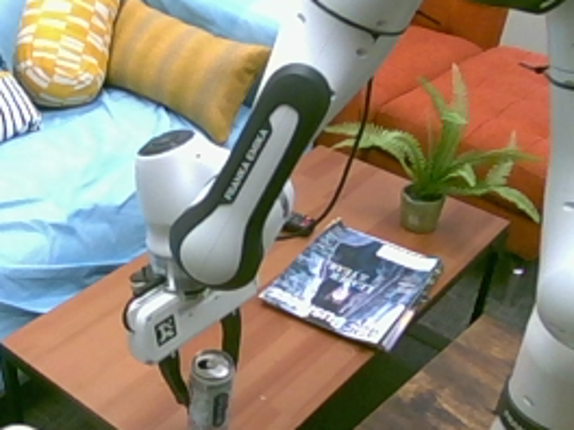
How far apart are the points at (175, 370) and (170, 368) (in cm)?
0.6
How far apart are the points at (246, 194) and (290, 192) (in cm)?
13.4
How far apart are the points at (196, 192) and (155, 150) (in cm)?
6.5
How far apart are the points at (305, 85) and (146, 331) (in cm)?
36.3
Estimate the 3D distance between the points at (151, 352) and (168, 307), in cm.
5.7
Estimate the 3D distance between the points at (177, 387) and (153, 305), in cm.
14.2
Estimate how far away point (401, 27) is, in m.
0.777
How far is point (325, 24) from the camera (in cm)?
77.7
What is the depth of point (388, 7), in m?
0.754
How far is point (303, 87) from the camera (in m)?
0.781
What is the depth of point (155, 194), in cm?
96.1
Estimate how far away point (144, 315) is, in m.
0.998
